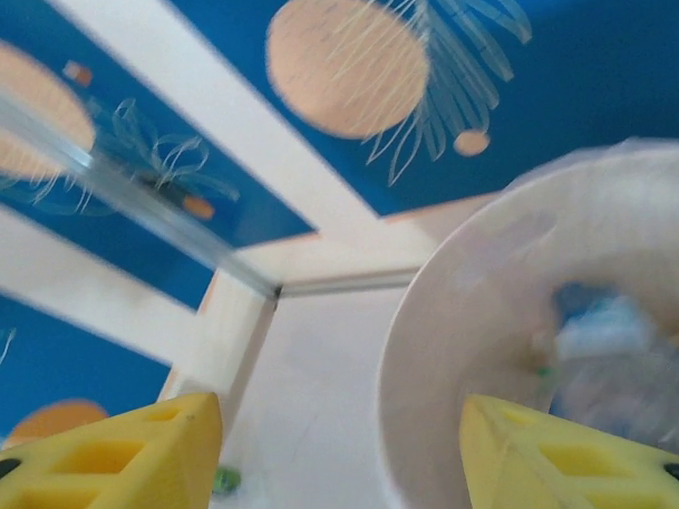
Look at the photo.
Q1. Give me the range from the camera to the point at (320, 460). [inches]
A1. 25.5 inches

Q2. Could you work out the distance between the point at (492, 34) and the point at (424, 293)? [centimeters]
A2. 23.2 centimeters

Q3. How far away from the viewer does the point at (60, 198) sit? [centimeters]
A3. 70.5 centimeters

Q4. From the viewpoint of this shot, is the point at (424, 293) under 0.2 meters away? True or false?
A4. False

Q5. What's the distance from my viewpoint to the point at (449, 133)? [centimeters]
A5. 47.9 centimeters

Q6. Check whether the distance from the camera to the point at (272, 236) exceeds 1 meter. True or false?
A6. False

